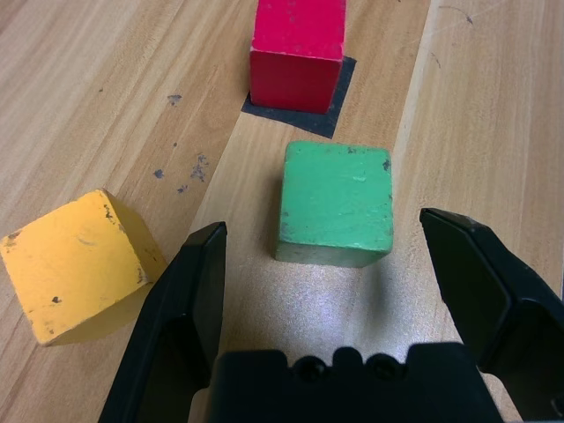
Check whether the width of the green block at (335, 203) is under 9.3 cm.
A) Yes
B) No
A) Yes
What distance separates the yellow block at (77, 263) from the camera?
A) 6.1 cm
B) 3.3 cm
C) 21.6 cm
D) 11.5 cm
D) 11.5 cm
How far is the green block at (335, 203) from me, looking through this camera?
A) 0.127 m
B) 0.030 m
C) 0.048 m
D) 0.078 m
A) 0.127 m
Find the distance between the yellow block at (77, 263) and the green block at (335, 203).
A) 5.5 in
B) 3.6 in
B) 3.6 in
